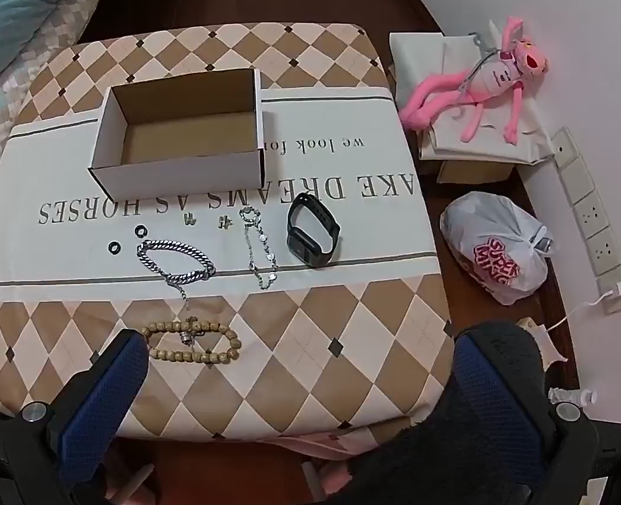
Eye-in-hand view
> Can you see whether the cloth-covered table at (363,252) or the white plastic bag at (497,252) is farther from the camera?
The white plastic bag
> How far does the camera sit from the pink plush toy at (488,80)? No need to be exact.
Approx. 77 cm
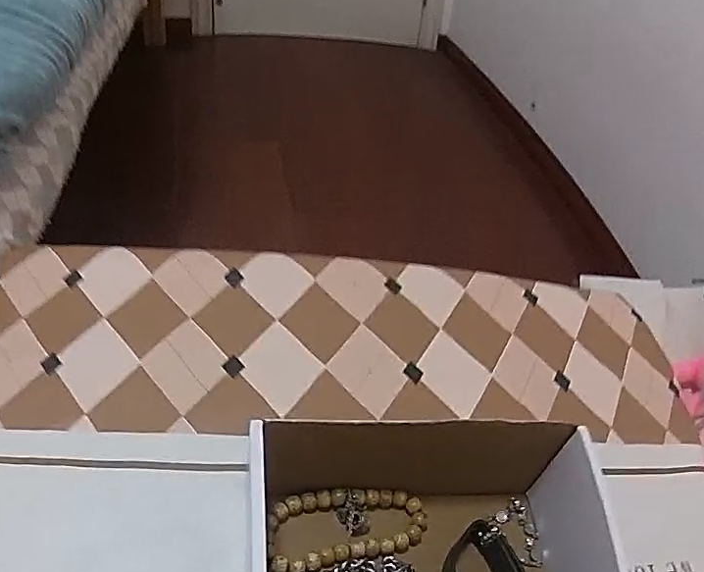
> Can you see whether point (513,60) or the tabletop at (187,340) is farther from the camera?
Point (513,60)
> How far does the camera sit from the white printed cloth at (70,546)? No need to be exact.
Approx. 27 cm
